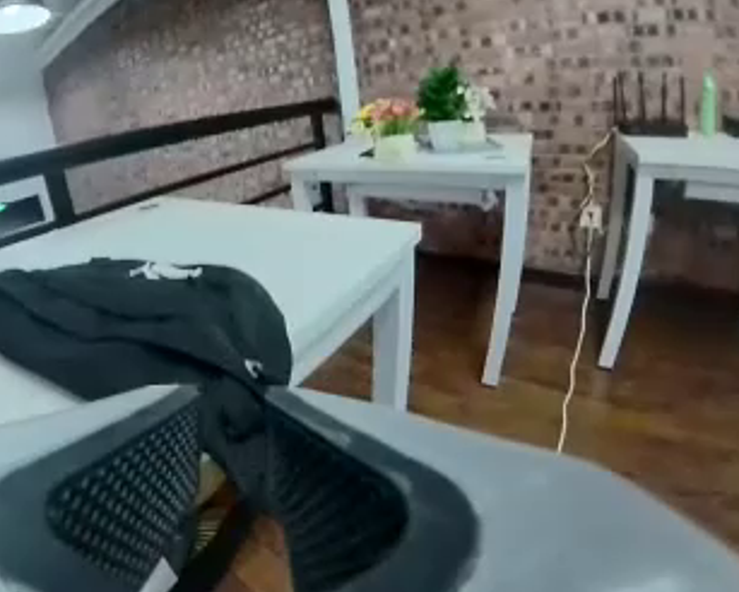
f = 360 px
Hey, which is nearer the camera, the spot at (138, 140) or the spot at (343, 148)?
spot at (138, 140)
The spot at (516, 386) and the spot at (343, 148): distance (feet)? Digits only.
3.6
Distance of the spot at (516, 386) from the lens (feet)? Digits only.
4.5
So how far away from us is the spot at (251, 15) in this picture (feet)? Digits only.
5.9
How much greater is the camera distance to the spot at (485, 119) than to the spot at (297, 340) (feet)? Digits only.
4.2
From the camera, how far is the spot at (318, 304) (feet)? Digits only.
1.4
